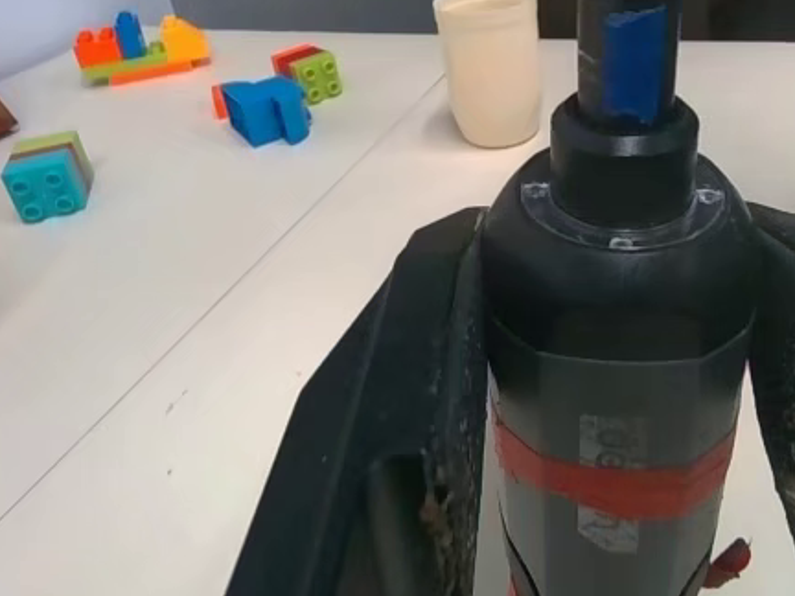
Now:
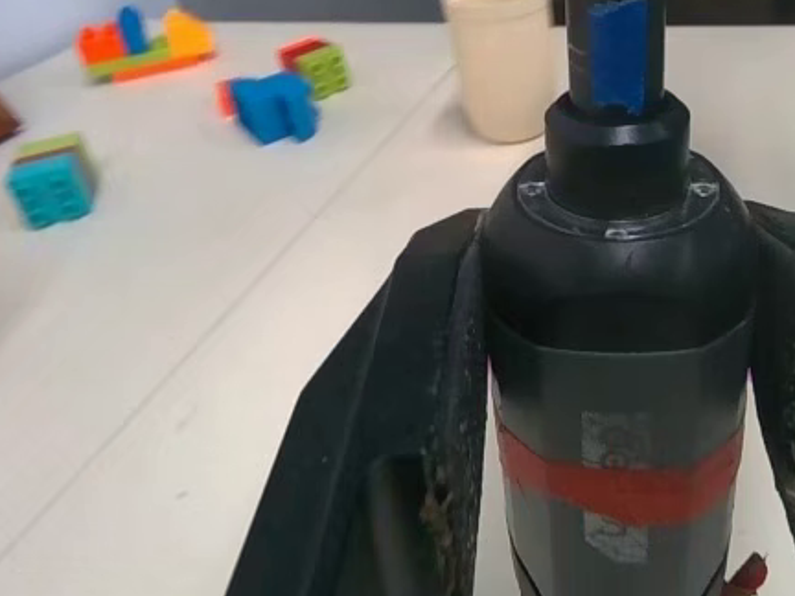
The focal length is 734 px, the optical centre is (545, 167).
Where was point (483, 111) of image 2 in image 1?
[471, 117]
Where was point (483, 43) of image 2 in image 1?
[472, 50]
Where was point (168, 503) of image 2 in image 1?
[158, 478]
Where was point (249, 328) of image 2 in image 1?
[239, 317]
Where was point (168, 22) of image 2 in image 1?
[164, 28]
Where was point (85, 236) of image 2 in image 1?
[79, 230]
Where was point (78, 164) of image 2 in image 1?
[73, 161]
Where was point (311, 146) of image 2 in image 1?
[303, 148]
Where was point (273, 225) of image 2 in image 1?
[264, 222]
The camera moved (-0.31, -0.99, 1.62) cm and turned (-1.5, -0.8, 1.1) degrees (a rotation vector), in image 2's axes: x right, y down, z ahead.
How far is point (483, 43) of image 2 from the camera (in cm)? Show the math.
In image 1: (472, 50)
Lens distortion: small
Without the rotation = (472, 50) rotated by (1.5, 0.8, -1.1) degrees = (480, 32)
Parallax in y = 32 − 43 = -11 px
Pixels from centre = 32 − 167 = -135 px
Depth = (focal length × move down − pixels from centre × move ahead) ÷ parallax = (734 × (-0.99) − (-135) × 1.62) ÷ (-11) = (-726.66 − (-218.7)) ÷ (-11) = -507.96 ÷ (-11) = 46.2 cm
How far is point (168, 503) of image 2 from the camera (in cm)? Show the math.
In image 1: (158, 478)
Lens distortion: small
Without the rotation = (158, 478) rotated by (1.5, 0.8, -1.1) degrees = (181, 461)
Parallax in y = 461 − 503 = -42 px
Pixels from centre = 461 − 167 = 294 px
Depth = (focal length × move down − pixels from centre × move ahead) ÷ parallax = (734 × (-0.99) − 294 × 1.62) ÷ (-42) = (-726.66 − 476.28) ÷ (-42) = -1202.94 ÷ (-42) = 28.6 cm
